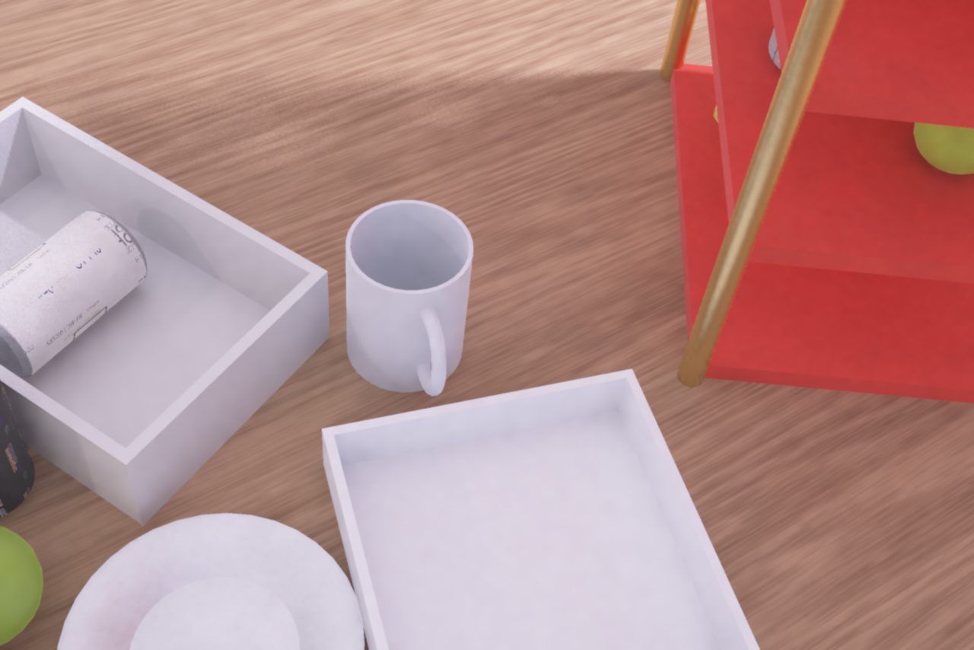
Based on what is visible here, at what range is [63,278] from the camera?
83.4 cm

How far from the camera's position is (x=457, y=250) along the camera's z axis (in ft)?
2.802

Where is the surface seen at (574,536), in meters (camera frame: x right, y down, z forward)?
(0.060, 0.144, 0.809)

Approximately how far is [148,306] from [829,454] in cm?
52.1

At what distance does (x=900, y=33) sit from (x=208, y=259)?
0.519m

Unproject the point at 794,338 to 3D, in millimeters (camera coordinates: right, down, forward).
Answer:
(237, 10, 920)

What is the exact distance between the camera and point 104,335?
2.895 feet

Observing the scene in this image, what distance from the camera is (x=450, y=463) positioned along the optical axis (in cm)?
83.7

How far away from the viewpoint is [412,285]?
912mm

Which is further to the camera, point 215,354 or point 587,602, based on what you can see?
point 215,354

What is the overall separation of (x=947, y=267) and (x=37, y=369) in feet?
2.068

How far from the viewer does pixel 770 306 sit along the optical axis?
0.939 metres

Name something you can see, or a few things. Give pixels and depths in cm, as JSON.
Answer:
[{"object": "can", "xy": [65, 288], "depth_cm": 83.3}]

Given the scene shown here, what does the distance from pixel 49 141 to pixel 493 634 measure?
519mm

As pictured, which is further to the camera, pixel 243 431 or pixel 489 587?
pixel 243 431

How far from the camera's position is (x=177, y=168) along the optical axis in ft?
3.288

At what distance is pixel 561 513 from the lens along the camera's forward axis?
0.820 m

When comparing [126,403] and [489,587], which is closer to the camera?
[489,587]
